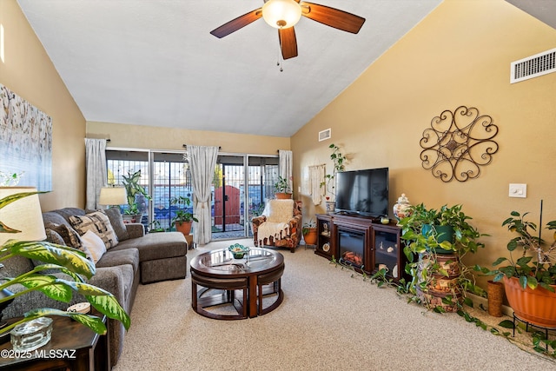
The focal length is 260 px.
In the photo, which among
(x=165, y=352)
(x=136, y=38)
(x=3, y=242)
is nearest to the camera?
(x=3, y=242)

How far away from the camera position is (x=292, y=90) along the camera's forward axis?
4445 millimetres

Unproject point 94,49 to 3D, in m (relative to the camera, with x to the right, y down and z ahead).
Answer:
(-2.25, -1.67, 3.12)

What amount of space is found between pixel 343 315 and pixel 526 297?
1.47 meters

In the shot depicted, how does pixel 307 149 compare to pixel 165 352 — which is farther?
pixel 307 149

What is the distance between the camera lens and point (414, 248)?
2596 millimetres

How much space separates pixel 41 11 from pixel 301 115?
404 cm

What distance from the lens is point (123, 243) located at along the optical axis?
11.2 ft

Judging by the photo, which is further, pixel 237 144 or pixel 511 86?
pixel 237 144

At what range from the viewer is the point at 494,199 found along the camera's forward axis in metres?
2.62

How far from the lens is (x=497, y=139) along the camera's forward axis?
2.61 meters

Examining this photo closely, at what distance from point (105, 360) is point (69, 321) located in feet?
1.35

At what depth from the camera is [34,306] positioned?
61.8 inches

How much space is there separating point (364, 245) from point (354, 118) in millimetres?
2143

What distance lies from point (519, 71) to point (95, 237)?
4.63m

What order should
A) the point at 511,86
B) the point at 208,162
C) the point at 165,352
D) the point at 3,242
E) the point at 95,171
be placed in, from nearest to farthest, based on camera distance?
the point at 3,242, the point at 165,352, the point at 511,86, the point at 95,171, the point at 208,162

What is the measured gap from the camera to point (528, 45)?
238 centimetres

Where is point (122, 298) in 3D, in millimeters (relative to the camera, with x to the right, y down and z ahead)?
(-1163, 842, 1902)

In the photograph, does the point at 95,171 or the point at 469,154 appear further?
the point at 95,171

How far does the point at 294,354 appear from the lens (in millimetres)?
1907

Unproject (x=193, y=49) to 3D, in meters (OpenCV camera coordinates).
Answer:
(-1.10, -1.75, 3.30)

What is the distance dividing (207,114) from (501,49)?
4.33 m

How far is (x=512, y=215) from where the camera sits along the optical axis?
2.21 metres
